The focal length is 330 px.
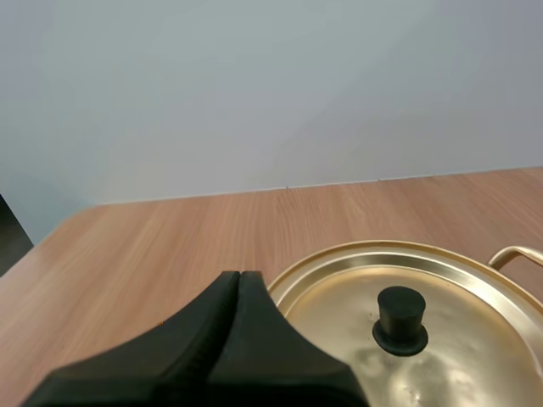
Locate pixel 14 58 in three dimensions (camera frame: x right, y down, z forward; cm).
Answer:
(-32.3, -17.7, 40.2)

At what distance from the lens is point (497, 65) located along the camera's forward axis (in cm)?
40.7

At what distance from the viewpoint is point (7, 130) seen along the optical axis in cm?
44.7

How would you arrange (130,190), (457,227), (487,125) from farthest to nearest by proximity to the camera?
(130,190) → (487,125) → (457,227)

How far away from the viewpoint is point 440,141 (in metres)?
0.456

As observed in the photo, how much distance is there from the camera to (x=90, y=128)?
447mm

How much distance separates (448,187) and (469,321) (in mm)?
299

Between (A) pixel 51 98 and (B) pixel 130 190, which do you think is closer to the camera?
(A) pixel 51 98

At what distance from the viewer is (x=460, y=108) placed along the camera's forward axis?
433 millimetres

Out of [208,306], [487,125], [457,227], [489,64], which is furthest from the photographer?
[487,125]

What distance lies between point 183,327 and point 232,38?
39.0 centimetres

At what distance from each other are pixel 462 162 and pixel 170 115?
41.5cm

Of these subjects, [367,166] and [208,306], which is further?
[367,166]

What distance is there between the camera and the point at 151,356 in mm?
61

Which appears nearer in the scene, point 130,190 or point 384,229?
point 384,229

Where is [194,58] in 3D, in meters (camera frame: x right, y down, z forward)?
(-0.102, -0.178, 0.403)

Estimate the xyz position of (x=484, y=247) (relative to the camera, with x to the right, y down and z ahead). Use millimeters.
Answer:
(213, 46, 336)

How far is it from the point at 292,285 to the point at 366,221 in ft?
0.689

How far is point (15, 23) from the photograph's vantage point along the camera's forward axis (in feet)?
1.258

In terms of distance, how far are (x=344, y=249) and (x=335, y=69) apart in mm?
265

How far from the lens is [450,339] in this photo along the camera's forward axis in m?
0.183

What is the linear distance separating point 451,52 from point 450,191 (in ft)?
0.570

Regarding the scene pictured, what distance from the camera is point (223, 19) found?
38.2cm
